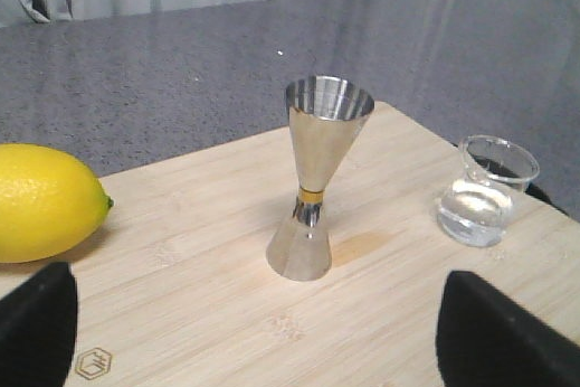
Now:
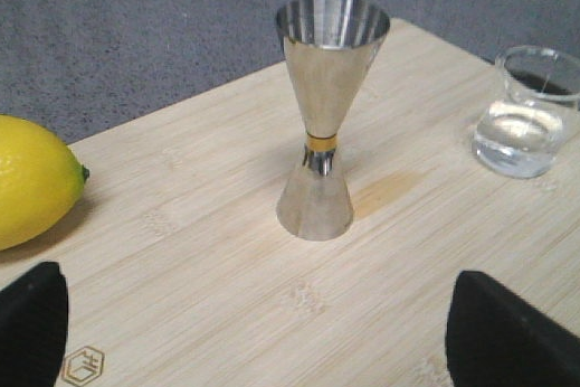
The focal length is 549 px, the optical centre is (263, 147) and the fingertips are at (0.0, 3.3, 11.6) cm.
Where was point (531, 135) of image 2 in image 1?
[486, 211]
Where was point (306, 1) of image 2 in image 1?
[310, 81]
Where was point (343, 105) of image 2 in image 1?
[332, 167]
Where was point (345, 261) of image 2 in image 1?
[322, 299]
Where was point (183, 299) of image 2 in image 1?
[182, 317]
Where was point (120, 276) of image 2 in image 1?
[129, 294]
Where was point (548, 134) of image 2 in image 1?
[498, 211]
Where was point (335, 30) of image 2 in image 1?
[331, 106]
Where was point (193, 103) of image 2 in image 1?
[200, 156]
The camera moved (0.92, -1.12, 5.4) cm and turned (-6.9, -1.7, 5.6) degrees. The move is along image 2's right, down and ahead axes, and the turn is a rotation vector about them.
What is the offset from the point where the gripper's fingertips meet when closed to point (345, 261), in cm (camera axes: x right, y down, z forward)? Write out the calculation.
Match in image 1: (322, 299)
Lens distortion: small
Corrected for the turn = (322, 299) rotated by (6.9, 1.7, -5.6) degrees = (348, 223)
Shift in y = 223 - 261 = -38 px
Pixels from centre = 223 - 147 = 76 px
Depth = (focal length * move down - pixels from centre * move ahead) / shift = (549 * (-1.12) - 76 * 5.4) / (-38) = (-614.88 - 410.4) / (-38) = -1025.28 / (-38) = 27.0 cm
Right of the camera = (x - centre x) * depth / focal length = (345 - 263) * 27.0 / 549 = 4.0 cm
Down from the camera = (y - centre y) * depth / focal length = (261 - 147) * 27.0 / 549 = 5.6 cm
From the fingertips = (right, down, depth) - fingertips = (4.0, 5.6, 27.0) - (0.0, 3.3, 11.6) = (4.0, 2.3, 15.4) cm
Would the fingertips close on that exact spot? no
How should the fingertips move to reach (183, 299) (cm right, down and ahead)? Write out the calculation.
Match in image 1: (182, 317)
Lens distortion: small
Corrected for the turn = (182, 317) rotated by (6.9, 1.7, -5.6) degrees = (214, 252)
Shift in y = 252 - 299 = -47 px
Pixels from centre = 252 - 147 = 105 px
Depth = (focal length * move down - pixels from centre * move ahead) / shift = (549 * (-1.12) - 105 * 5.4) / (-47) = (-614.88 - 567) / (-47) = -1181.88 / (-47) = 25.1 cm
Right of the camera = (x - centre x) * depth / focal length = (183 - 263) * 25.1 / 549 = -3.7 cm
Down from the camera = (y - centre y) * depth / focal length = (299 - 147) * 25.1 / 549 = 6.9 cm
From the fingertips = (right, down, depth) - fingertips = (-3.7, 6.9, 25.1) - (0.0, 3.3, 11.6) = (-3.7, 3.6, 13.5) cm
Would the fingertips close on that exact spot? no
